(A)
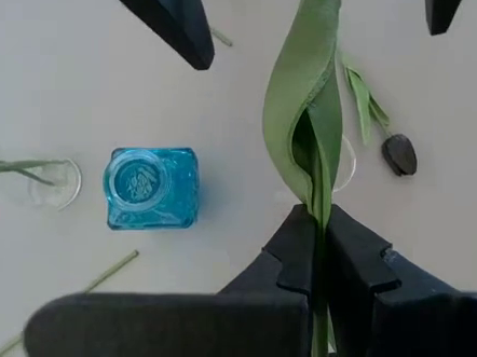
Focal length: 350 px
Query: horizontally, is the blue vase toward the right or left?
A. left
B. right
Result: A
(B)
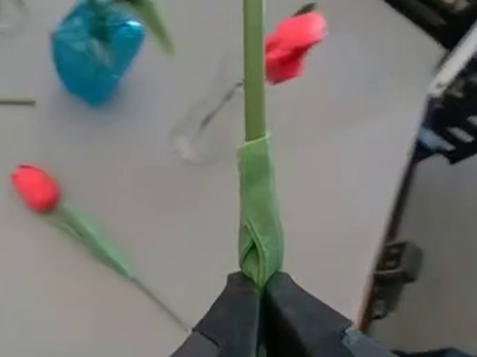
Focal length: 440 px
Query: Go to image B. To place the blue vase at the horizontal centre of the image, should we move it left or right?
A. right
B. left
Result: A
